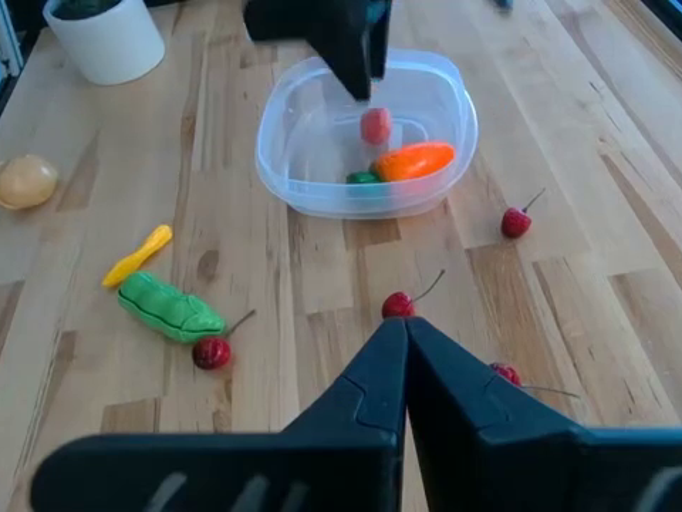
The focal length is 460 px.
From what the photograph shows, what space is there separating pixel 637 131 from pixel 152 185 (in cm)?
44.4

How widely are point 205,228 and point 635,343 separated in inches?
13.24

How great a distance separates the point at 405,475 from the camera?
0.27 meters

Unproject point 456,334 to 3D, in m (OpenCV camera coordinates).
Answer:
(0.079, 0.054, 0.311)

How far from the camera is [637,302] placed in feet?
1.00

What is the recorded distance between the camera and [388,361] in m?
0.08

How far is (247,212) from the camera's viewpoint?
405 mm

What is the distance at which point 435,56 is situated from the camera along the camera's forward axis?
0.42m

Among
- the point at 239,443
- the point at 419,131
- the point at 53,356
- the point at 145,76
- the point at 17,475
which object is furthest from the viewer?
the point at 145,76

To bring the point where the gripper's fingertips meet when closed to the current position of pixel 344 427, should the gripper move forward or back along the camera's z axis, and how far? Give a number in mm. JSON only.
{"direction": "back", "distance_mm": 49}

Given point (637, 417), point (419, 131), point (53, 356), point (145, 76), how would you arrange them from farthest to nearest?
point (145, 76) > point (419, 131) > point (53, 356) > point (637, 417)

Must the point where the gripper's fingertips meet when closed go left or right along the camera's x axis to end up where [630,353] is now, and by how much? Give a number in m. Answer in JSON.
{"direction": "right", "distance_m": 0.170}

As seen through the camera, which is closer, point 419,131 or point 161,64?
point 419,131

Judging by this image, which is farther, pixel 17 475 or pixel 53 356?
pixel 53 356

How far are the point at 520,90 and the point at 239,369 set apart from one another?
369 millimetres

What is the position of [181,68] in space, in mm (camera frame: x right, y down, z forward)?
(-190, -223, 560)

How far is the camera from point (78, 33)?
51.7 centimetres

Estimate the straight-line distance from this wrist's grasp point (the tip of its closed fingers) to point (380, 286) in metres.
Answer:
0.23

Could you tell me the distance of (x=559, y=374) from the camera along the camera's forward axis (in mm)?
286

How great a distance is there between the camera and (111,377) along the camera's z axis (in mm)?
333

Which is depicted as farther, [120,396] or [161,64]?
[161,64]

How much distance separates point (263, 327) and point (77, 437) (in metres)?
0.14

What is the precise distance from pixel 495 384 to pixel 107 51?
0.60m

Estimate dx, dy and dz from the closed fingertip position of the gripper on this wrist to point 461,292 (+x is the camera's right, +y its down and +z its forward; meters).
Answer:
(0.071, 0.007, 0.221)

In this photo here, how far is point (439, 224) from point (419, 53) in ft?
0.56

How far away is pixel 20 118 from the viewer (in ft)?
1.79

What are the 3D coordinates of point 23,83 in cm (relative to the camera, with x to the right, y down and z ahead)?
(-39.7, -21.6, 59.5)
